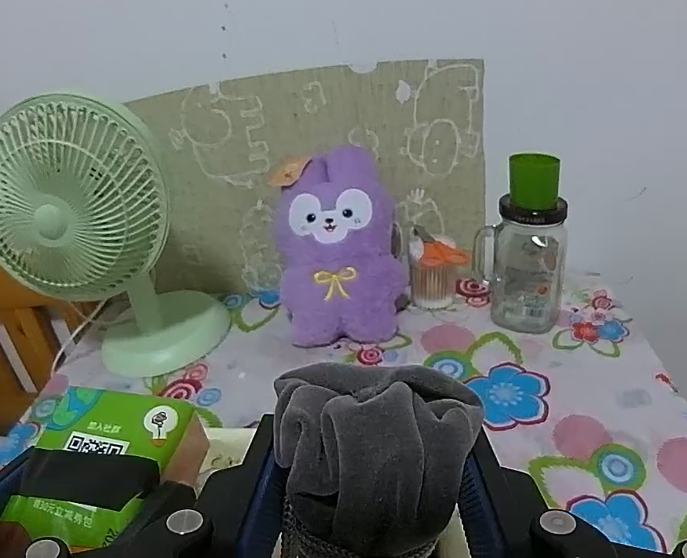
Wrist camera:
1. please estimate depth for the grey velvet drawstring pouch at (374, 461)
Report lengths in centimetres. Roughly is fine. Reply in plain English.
The range from the camera to the grey velvet drawstring pouch at (374, 461) is 9 centimetres.
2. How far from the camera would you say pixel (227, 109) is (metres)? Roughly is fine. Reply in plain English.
Seen from the camera, pixel (227, 109) lies at a depth of 0.56 metres.
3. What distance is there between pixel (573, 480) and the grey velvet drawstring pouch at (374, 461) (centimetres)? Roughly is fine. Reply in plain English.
Taking depth into account, pixel (573, 480) and the grey velvet drawstring pouch at (374, 461) are 31 centimetres apart.
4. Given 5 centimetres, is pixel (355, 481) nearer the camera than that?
no
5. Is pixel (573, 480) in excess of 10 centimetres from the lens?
yes
